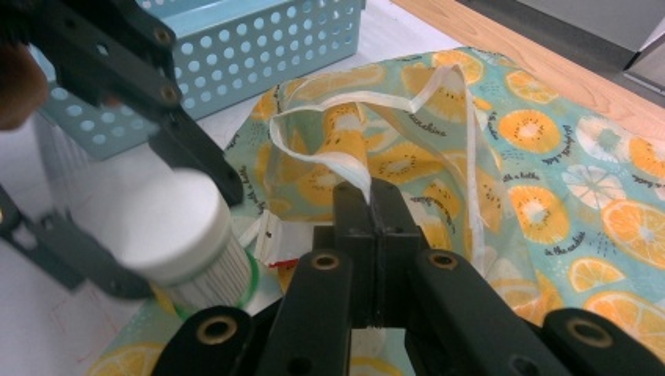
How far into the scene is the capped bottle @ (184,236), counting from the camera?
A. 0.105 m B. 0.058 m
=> A
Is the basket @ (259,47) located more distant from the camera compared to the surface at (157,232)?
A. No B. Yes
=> B
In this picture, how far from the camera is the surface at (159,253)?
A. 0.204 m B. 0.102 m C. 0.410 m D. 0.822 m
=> B
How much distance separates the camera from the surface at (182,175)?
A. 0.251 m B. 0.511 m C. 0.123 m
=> C
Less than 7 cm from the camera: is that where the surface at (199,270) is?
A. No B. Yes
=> A
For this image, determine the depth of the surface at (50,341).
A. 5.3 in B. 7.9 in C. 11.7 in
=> B
